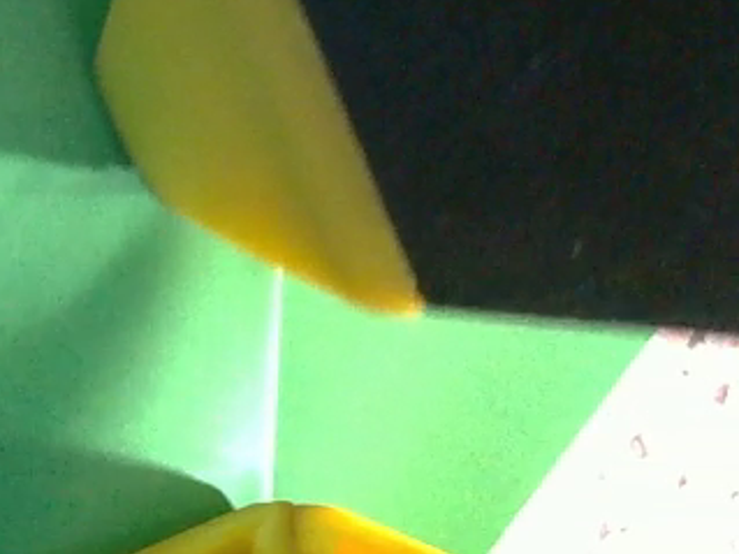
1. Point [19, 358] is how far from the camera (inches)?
In camera coordinates, point [19, 358] has a depth of 3.3 inches.
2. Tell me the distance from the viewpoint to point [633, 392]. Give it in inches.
The distance between the lens and point [633, 392] is 4.7 inches.
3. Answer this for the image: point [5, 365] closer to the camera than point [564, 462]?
yes
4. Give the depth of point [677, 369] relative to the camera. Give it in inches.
The distance between the lens and point [677, 369] is 4.8 inches.
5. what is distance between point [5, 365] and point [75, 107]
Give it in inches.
The segment joining point [5, 365] and point [75, 107] has a length of 1.0 inches.
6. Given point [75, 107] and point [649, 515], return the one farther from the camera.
Comparing point [649, 515] and point [75, 107], the more distant object is point [649, 515].
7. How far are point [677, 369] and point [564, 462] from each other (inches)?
The estimated distance from point [564, 462] to point [677, 369] is 0.8 inches.
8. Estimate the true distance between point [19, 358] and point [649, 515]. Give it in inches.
distance from point [19, 358] to point [649, 515] is roughly 3.2 inches
